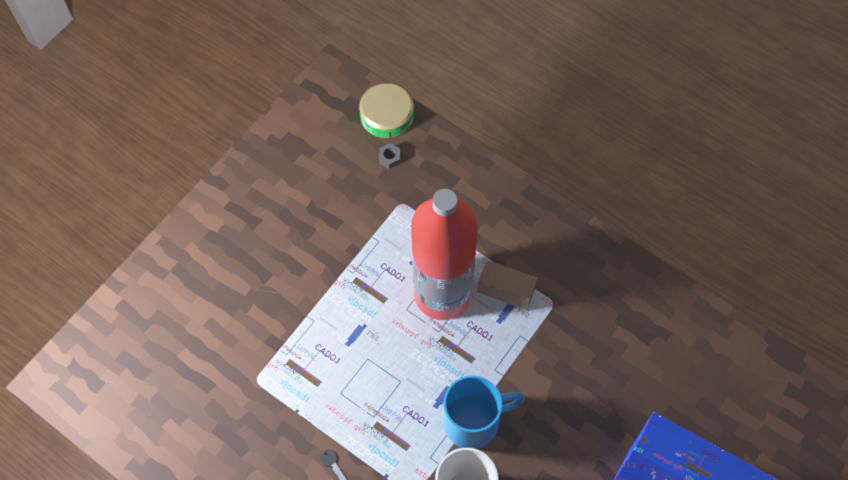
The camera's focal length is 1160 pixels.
Which object, the nut at (387, 150) or the point at (406, 74), has more distance to the camera?
A: the nut at (387, 150)
B: the point at (406, 74)
B
Now determine: the key at (331, 462) or the point at (732, 1), which is farther from the camera?
A: the point at (732, 1)
B: the key at (331, 462)
A
dist the key at (331, 462) to the nut at (387, 150)?
A: 0.15 meters
B: 0.34 meters
C: 0.50 meters
D: 0.23 meters
C
Does the mug at (475, 410) lie beyond 0.99 meters of the camera?
A: Yes
B: No
A
In this picture, how far from the camera is the box at (507, 285)?
A: 3.56 meters
B: 1.68 meters
B
So how far away from us is the point at (603, 269) in this picture?
A: 0.88 meters
B: 1.23 meters
C: 1.74 meters
C
How far away from the viewer does the point at (397, 118) sit?
A: 1.81 meters
B: 3.80 meters
C: 0.86 meters
D: 0.41 meters
A
From the camera, how far is the point at (118, 475)?
A: 1.61 meters
B: 6.02 meters
C: 3.12 meters
D: 11.64 meters
A
